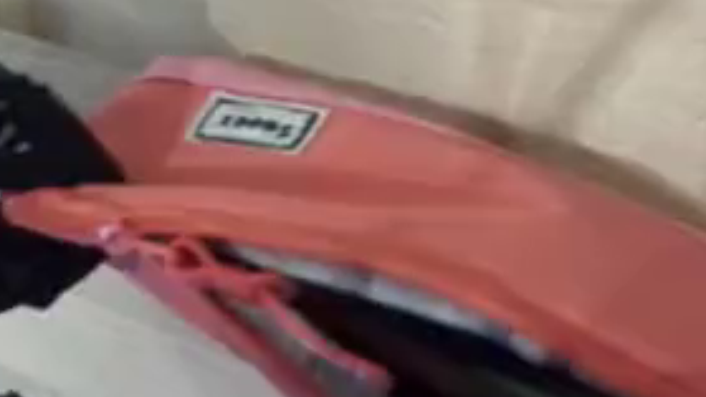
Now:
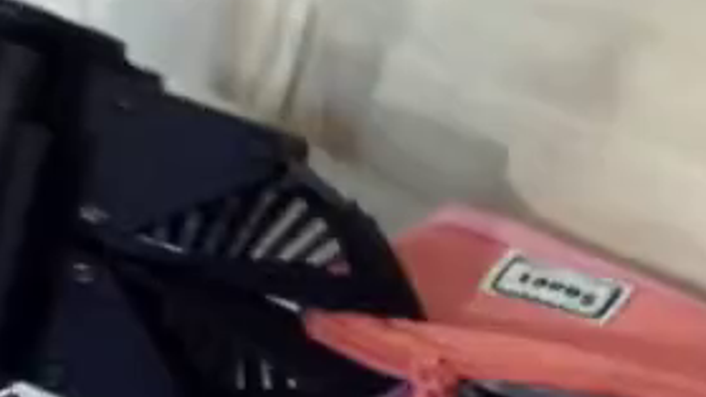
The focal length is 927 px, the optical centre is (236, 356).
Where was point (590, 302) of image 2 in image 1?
[286, 133]
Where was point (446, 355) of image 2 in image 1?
[129, 216]
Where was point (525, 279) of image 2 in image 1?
[226, 121]
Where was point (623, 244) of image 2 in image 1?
[326, 67]
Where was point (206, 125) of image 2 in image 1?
out of view
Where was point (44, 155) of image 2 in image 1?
out of view
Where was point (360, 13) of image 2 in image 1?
out of view
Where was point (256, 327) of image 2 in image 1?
out of view
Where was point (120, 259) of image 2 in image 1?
out of view
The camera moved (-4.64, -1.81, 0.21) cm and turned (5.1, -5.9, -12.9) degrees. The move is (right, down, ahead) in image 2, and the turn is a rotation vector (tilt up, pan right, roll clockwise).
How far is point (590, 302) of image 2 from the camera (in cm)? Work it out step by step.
Match in image 1: (286, 133)
Lens distortion: small
With the camera's turn undone = (286, 133) rotated by (-5.1, 5.9, 12.9) degrees = (420, 243)
Disparity in x = 420 − 590 = -170 px
Pixels from centre = 420 − 236 = 184 px
Depth = (focal length × move right − pixels from centre × move ahead) ÷ disparity = (927 × (-4.64) − 184 × 0.21) ÷ (-170) = (-4301.28 − 38.64) ÷ (-170) = -4339.92 ÷ (-170) = 25.5 cm
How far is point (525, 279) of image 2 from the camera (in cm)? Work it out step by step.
Match in image 1: (226, 121)
Lens distortion: small
With the camera's turn undone = (226, 121) rotated by (-5.1, 5.9, 12.9) degrees = (363, 219)
Disparity in x = 363 − 525 = -162 px
Pixels from centre = 363 − 236 = 127 px
Depth = (focal length × move right − pixels from centre × move ahead) ÷ disparity = (927 × (-4.64) − 127 × 0.21) ÷ (-162) = (-4301.28 − 26.67) ÷ (-162) = -4327.95 ÷ (-162) = 26.7 cm
